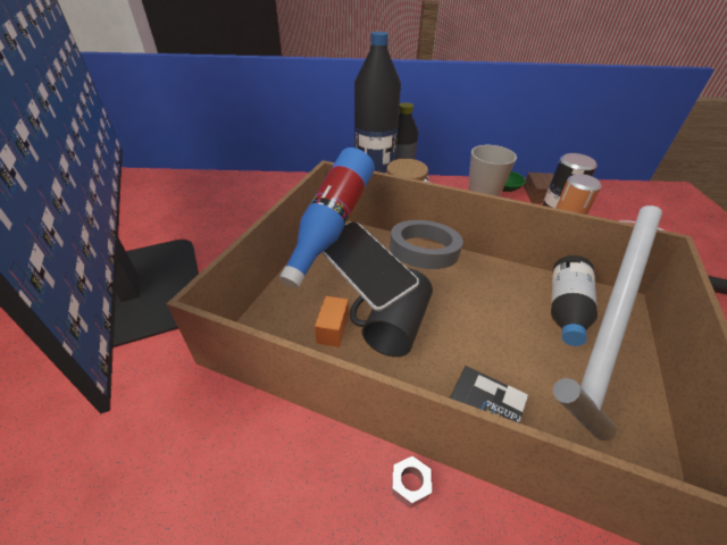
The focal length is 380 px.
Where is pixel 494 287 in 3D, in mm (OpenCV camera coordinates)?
(220, 26, 630)

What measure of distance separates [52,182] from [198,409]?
0.292m

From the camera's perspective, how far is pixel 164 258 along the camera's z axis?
66.0cm

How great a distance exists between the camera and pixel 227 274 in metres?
0.513

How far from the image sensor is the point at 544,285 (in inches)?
25.03

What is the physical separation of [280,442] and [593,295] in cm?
47.4

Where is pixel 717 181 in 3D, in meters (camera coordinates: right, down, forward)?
(1.422, -0.367, 1.509)

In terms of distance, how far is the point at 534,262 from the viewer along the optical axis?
0.665m

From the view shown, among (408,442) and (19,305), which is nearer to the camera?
(19,305)

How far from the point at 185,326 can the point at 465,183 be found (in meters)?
0.696

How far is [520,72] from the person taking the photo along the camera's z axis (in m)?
0.884

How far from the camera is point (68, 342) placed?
0.301m

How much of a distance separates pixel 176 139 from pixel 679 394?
116.2 cm

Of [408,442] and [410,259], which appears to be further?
[410,259]

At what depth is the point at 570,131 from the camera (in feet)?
3.199

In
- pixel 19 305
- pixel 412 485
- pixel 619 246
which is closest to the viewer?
pixel 19 305

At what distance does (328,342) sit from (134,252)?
1.340 feet

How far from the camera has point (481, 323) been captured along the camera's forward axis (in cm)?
57.2

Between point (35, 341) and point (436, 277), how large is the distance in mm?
523

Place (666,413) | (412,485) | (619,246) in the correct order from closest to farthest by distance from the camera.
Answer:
(412,485) → (666,413) → (619,246)

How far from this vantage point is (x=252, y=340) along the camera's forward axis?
0.408 metres

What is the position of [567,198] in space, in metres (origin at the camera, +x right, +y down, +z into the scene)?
(0.353, -0.129, 0.651)

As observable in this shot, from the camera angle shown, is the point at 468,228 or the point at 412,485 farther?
the point at 468,228
